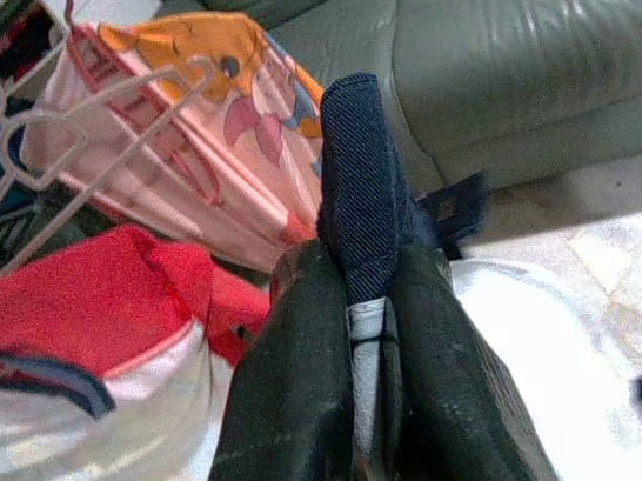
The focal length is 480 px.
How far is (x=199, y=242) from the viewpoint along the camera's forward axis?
2.447 ft

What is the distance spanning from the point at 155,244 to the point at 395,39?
58.1 cm

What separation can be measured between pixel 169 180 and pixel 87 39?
0.203 m

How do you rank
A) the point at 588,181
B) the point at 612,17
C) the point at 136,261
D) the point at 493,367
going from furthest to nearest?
the point at 588,181
the point at 612,17
the point at 136,261
the point at 493,367

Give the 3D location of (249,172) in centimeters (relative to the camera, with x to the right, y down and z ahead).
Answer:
(-10.0, -9.6, 67.7)

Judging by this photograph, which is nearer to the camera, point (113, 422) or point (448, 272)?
point (448, 272)

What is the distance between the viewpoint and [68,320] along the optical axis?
16.66 inches

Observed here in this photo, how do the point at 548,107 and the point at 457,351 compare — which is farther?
the point at 548,107

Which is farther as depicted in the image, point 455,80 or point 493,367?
point 455,80

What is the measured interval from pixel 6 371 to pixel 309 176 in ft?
1.438

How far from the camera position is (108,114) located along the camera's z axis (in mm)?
603

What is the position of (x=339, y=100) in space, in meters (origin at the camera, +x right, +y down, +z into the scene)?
(0.003, -0.024, 0.081)

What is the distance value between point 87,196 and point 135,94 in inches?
6.53

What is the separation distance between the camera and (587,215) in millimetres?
870

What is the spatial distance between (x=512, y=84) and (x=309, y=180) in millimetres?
330

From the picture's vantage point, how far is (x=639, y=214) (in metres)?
0.826

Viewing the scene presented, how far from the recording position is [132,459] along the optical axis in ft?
1.599

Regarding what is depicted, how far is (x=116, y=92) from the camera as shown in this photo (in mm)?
578

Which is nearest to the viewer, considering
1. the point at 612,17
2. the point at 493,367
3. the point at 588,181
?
the point at 493,367

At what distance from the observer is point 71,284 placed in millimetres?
419

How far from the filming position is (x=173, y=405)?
0.486 meters

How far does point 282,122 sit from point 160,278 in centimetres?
30.7

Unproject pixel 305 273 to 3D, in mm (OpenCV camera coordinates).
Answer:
(-3, 5, 79)
